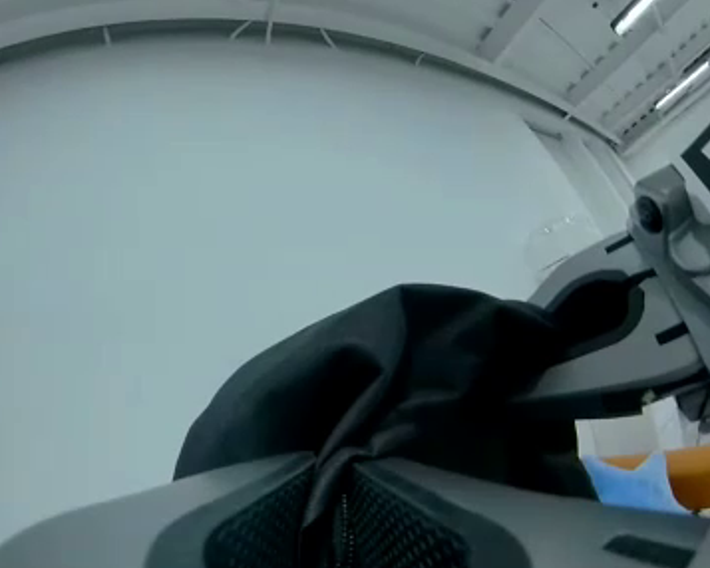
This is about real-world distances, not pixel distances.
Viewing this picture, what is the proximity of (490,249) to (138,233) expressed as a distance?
1.10 metres

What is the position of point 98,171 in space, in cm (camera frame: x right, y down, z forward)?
(-64.4, -30.5, 59.0)

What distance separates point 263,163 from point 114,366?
64.7 centimetres

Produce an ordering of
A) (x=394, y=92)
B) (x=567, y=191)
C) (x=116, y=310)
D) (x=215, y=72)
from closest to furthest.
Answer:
(x=116, y=310)
(x=215, y=72)
(x=394, y=92)
(x=567, y=191)

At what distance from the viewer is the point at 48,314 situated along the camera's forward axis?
423 mm

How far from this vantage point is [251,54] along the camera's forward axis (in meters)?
1.05

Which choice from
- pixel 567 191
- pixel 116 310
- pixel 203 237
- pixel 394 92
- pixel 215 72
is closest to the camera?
pixel 116 310

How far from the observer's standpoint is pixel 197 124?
78.1cm

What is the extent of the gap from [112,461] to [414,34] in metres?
2.16

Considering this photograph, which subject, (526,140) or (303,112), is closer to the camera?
(303,112)

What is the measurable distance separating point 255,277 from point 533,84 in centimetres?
290.7

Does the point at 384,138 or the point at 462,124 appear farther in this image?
the point at 462,124

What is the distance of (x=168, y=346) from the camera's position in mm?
513

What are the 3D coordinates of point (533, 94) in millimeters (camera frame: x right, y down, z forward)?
(1597, -1679, 2272)

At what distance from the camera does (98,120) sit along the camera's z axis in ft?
2.13

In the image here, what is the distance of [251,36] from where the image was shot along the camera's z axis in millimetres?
1122

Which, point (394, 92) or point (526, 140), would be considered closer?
point (394, 92)

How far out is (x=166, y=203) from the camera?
63.7 centimetres

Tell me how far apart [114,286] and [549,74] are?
138.02 inches

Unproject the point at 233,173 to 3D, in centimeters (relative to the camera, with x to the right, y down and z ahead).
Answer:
(-32.2, -30.5, 75.3)

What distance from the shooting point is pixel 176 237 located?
61.3cm

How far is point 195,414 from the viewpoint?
0.48 metres

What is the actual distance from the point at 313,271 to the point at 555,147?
10.206 ft
